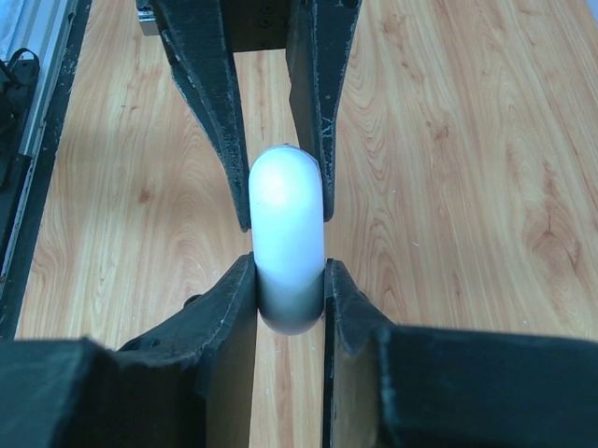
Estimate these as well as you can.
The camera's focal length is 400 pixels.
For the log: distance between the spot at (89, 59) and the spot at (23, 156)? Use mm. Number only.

163

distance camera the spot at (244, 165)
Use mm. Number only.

136

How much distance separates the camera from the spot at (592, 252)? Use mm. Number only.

405

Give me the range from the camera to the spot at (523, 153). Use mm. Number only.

455

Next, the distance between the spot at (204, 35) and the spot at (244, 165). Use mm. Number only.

41

